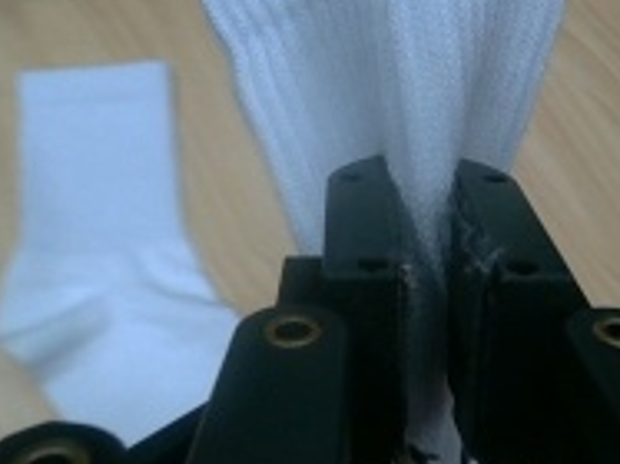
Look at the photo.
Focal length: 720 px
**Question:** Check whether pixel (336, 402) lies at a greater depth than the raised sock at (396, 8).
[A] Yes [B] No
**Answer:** [B]

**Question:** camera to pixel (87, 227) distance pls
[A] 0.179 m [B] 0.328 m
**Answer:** [B]

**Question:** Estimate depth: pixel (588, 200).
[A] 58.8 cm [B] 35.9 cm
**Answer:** [B]

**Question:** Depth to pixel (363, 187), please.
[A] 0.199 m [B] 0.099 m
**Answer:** [B]

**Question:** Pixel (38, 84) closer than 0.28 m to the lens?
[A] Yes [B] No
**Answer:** [B]

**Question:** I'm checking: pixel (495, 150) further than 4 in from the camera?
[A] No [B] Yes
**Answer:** [B]

